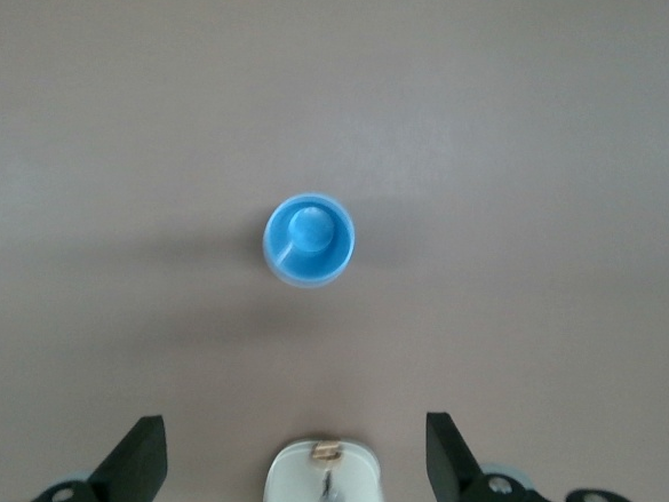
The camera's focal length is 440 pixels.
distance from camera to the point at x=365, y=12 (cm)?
47.9cm
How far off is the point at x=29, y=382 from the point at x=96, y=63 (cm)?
38.4cm
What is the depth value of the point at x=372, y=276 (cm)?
51.9cm
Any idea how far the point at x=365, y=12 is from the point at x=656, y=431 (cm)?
61.9cm
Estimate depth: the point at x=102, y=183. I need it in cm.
49.4cm
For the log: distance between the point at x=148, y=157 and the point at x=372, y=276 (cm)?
28.8cm
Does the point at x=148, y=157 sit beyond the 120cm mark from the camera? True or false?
false
